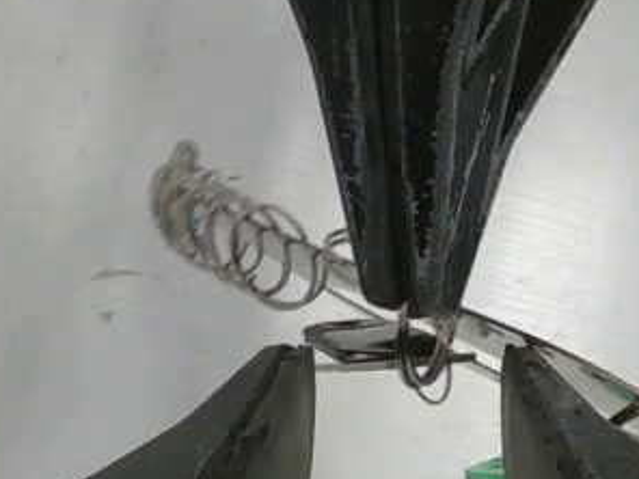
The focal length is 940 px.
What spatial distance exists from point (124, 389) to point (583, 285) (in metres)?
0.194

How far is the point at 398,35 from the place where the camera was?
0.112 metres

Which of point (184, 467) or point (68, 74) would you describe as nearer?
point (184, 467)

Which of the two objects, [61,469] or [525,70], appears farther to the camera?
[61,469]

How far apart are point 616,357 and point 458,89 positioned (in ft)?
1.007

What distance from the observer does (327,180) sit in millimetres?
384

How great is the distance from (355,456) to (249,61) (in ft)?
0.539

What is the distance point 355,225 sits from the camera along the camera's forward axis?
0.132 meters

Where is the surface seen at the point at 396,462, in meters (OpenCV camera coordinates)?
(0.032, 0.090, 0.376)

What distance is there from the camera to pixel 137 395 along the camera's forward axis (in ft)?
1.196

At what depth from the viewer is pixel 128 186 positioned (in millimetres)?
373

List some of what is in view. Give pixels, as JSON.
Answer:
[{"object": "keyring", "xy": [229, 236]}]

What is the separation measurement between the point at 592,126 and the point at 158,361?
0.685ft

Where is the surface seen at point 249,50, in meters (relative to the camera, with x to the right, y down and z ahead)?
(-0.027, -0.076, 0.386)

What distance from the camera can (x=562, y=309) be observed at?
15.49 inches

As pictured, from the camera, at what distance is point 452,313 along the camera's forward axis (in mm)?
141

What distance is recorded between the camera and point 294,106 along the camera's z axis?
38.6 cm
